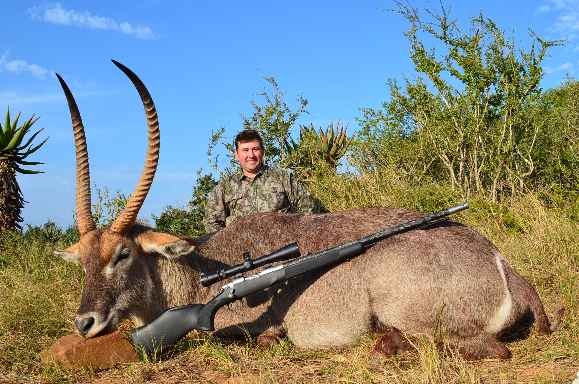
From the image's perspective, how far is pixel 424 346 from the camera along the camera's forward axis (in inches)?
143

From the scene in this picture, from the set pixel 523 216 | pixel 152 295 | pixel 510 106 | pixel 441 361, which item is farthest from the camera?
pixel 510 106

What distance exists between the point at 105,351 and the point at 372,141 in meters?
9.92

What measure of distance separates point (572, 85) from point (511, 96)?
44.9ft

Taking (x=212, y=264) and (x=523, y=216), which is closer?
(x=212, y=264)

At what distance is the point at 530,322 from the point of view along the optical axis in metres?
4.34

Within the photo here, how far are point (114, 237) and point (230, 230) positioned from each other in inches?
49.6

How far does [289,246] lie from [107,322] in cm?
174

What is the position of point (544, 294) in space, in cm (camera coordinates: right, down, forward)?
(302, 122, 527)

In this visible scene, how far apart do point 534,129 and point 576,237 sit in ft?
17.2

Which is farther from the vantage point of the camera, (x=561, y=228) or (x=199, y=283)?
(x=561, y=228)

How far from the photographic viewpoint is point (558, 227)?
6.78m

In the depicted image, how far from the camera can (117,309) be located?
12.9ft

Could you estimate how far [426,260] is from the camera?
3897mm

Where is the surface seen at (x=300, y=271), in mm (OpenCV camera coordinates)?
(101, 724, 4005)

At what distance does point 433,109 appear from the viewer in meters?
10.3

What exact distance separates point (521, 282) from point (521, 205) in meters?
4.54

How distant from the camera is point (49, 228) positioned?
8.91 m

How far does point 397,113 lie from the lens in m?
11.4

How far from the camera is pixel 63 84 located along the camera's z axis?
4.36m

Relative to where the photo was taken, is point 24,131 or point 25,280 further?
point 24,131

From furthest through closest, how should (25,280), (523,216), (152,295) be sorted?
1. (523,216)
2. (25,280)
3. (152,295)

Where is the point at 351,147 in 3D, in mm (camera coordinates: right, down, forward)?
(1743, -1245, 12427)
